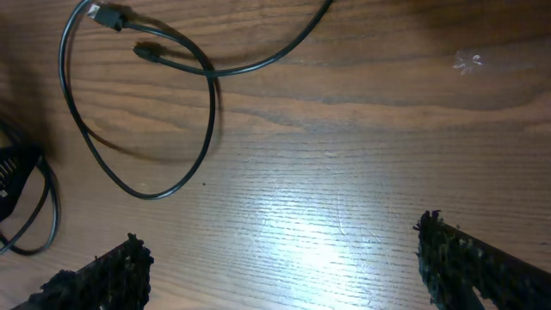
Measured from the camera, point (393, 190) sits behind point (130, 271) by five inches.
The distance of point (197, 132) from point (130, 271) is about six inches.
Point (135, 77) and point (306, 46) are six inches apart.
The segment joining point (448, 298) and point (425, 111) has a length of six inches.
